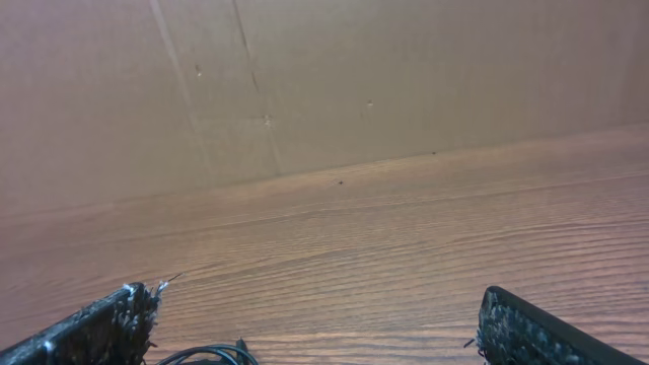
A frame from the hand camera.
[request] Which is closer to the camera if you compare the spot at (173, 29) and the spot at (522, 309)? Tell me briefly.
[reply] the spot at (522, 309)
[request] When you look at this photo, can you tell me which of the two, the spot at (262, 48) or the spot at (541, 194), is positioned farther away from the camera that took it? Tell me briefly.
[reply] Farther: the spot at (262, 48)
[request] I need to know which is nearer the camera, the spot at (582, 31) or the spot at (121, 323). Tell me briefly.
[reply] The spot at (121, 323) is the nearer one.
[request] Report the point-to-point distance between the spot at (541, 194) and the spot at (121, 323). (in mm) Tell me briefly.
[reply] Best guess: 487mm.
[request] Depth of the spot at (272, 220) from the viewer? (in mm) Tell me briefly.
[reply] It's 511mm away.
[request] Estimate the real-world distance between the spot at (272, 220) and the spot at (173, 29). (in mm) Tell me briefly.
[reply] Approximately 370mm.
